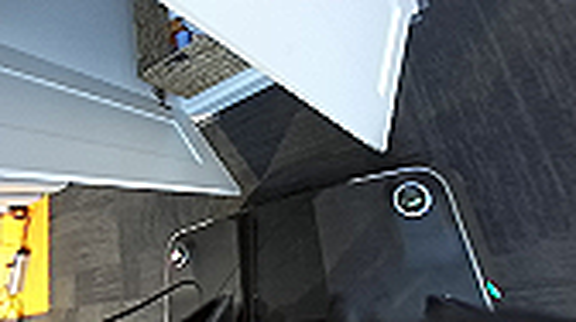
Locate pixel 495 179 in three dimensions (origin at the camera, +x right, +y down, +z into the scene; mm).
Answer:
(486, 36, 672)

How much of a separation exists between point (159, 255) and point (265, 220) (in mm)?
645

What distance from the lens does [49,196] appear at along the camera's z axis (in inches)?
61.85

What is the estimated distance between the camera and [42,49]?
75.7cm

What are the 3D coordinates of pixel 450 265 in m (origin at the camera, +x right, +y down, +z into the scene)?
(0.257, 0.153, 0.449)

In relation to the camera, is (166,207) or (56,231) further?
(56,231)

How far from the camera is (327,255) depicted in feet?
1.81

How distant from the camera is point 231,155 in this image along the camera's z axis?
3.474ft

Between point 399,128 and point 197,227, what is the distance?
0.58m

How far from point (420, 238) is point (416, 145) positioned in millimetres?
355

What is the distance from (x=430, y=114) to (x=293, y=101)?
1.323ft

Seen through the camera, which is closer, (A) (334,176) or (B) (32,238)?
(A) (334,176)

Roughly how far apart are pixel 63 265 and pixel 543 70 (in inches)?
75.58

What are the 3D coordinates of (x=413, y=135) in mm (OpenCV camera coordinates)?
(344, -74, 773)

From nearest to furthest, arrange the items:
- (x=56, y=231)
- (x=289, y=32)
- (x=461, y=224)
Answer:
(x=289, y=32), (x=461, y=224), (x=56, y=231)

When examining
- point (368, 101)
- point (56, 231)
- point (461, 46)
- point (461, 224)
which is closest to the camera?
point (461, 224)

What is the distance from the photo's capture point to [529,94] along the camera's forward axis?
2.182 feet

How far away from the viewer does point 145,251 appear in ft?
3.83

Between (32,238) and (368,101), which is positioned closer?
(368,101)

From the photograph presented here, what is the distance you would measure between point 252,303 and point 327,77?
48.0 cm

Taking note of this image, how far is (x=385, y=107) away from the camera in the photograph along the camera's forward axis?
692mm

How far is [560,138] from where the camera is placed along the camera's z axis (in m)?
0.63

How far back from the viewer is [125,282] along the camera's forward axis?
47.49 inches
